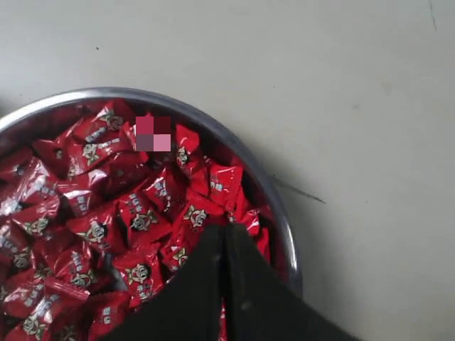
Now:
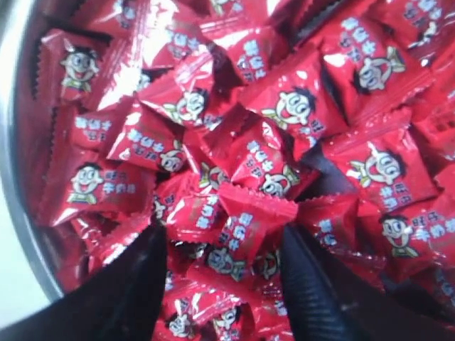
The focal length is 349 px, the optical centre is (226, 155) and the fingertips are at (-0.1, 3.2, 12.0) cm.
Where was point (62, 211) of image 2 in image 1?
out of view
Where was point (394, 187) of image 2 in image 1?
[144, 286]
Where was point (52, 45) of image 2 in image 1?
out of view
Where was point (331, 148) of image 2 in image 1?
[116, 260]
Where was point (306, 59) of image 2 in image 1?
[108, 209]
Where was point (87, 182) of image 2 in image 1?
out of view
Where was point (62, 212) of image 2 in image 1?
out of view
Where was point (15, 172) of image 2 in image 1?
out of view
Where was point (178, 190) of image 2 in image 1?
[19, 280]
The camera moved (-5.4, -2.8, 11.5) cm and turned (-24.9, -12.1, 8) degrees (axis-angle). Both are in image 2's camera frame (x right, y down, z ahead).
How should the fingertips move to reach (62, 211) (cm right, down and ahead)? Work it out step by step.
Match in image 1: out of view, so can't triangulate
Depth ≈ 13.4 cm
Right of the camera = (x - centre x) × depth / focal length = (62 - 226) × 13.4 / 349 = -6.3 cm
Down from the camera = (y - centre y) × depth / focal length = (211 - 155) × 13.4 / 349 = 2.2 cm
From the fingertips = (right, down, depth) - fingertips = (-6.3, 2.2, 13.4) - (-0.1, 3.2, 12.0) = (-6.2, -1.0, 1.4) cm
Between the fingers? no
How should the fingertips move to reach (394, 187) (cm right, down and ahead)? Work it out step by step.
Match in image 1: (144, 286)
Lens distortion: small
With the camera's turn undone = (144, 286) rotated by (24.9, 12.1, -8) degrees = (230, 132)
Shift in x = 230 - 394 = -164 px
Pixels from centre = 230 - 226 = 4 px
Depth = (focal length × move right - pixels from centre × move ahead) / shift = (349 × (-5.4) - 4 × 11.5) / (-164) = (-1884.6 - 46) / (-164) = -1930.6 / (-164) = 11.8 cm
Right of the camera = (x - centre x) × depth / focal length = (394 - 226) × 11.8 / 349 = 5.7 cm
Down from the camera = (y - centre y) × depth / focal length = (187 - 155) × 11.8 / 349 = 1.1 cm
From the fingertips = (right, down, depth) - fingertips = (5.7, 1.1, 11.8) - (-0.1, 3.2, 12.0) = (5.8, -2.1, -0.2) cm
Between the fingers? no
